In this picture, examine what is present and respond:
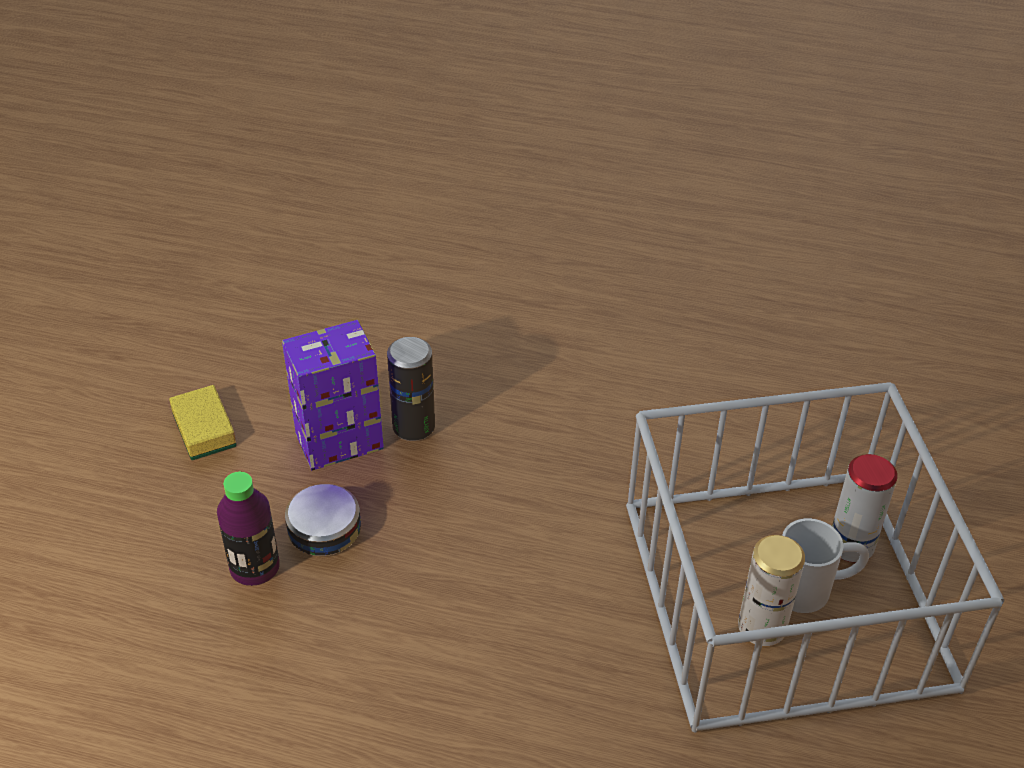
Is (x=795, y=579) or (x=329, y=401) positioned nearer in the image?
(x=795, y=579)

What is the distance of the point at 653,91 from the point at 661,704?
3.771ft

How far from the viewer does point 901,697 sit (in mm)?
1441

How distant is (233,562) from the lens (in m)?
1.524

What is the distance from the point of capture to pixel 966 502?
5.389 ft

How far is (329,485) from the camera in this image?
1605 millimetres

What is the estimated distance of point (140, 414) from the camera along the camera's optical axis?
1730mm

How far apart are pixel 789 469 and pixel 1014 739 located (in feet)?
1.268

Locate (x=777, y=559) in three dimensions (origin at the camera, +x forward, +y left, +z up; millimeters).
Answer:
(1412, -272, -180)

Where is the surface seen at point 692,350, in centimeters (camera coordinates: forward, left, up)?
(182.2, -23.8, 4.4)

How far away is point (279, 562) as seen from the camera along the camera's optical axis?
5.141 ft

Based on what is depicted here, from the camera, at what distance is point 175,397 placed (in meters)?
1.712

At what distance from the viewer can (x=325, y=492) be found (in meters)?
1.598

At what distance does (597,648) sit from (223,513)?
428 millimetres

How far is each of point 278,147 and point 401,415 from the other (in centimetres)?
65.6

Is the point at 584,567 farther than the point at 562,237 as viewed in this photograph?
No

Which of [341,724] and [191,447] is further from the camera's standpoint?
[191,447]
